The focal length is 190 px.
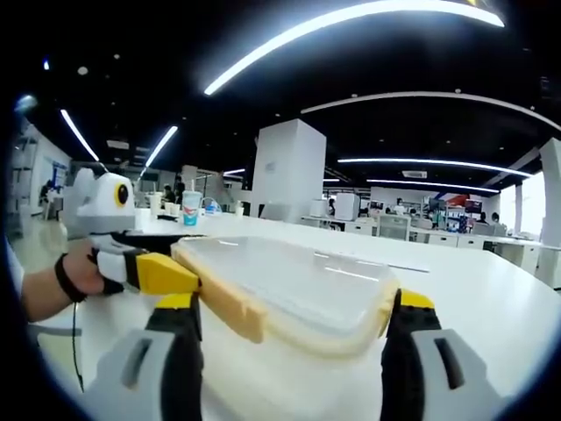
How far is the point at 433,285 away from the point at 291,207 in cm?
295.7

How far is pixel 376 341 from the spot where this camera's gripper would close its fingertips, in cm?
10.9

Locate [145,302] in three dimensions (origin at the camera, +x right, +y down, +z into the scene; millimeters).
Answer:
(-174, 107, 152)

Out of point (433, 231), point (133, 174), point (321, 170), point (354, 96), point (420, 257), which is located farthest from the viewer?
point (133, 174)

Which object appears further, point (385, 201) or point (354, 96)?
point (385, 201)

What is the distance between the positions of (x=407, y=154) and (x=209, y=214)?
16.113 ft

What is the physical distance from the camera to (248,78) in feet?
7.570

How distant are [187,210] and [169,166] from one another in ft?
19.987

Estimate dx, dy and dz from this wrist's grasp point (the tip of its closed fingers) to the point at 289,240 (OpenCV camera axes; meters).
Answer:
(-0.013, 0.049, 0.577)

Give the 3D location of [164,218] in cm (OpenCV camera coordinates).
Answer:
(-71.8, 3.0, 87.9)

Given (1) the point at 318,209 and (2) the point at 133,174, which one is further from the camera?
(2) the point at 133,174

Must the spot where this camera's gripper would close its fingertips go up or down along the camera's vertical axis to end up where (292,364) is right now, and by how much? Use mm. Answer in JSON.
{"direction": "down", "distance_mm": 69}

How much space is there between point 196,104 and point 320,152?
283.6cm

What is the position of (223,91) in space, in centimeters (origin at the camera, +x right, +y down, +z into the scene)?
(-117.4, -216.3, 260.2)

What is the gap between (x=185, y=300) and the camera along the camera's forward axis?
8.3 centimetres

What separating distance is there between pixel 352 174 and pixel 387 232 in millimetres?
3352

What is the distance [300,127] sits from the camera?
3.314 m

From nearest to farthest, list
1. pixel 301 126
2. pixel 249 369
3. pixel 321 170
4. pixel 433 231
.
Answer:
1. pixel 249 369
2. pixel 433 231
3. pixel 301 126
4. pixel 321 170

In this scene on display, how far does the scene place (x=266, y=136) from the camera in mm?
3704

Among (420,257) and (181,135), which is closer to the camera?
(420,257)

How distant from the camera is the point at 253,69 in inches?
82.71

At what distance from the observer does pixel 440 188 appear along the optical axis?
449.5 centimetres

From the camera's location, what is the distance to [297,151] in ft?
10.758

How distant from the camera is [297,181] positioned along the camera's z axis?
10.852 feet

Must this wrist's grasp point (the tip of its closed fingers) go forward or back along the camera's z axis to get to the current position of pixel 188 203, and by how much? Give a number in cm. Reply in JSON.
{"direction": "forward", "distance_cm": 65.1}

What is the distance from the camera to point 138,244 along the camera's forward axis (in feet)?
0.547

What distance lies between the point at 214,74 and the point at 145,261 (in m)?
3.214
